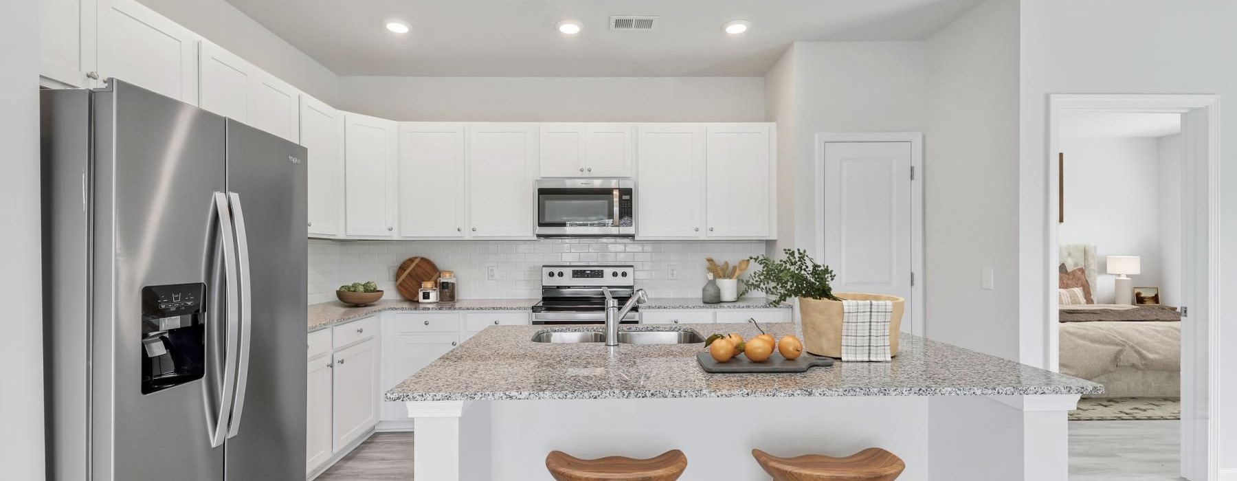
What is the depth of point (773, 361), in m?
1.712
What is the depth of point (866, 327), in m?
1.785
